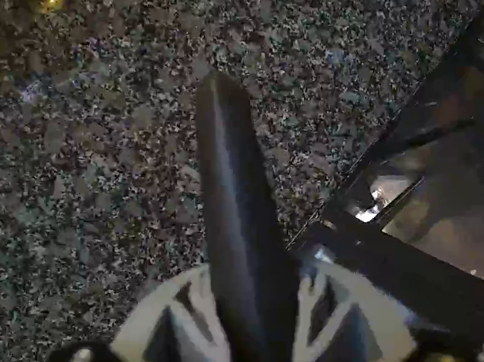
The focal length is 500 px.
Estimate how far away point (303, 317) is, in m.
0.096
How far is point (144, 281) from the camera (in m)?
0.457
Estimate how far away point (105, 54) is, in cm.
43.8
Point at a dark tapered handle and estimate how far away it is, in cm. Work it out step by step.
Position in the image: (231, 171)
Edge pixels: (207, 259), (283, 236)
Apparent size = sqrt((283 - 207)^2 + (259 - 236)^2) = 79 px
Real size: about 1.7 cm
Distance from the camera = focal length * real size / apparent size = 500 * 1.7 / 79 = 10.8 cm
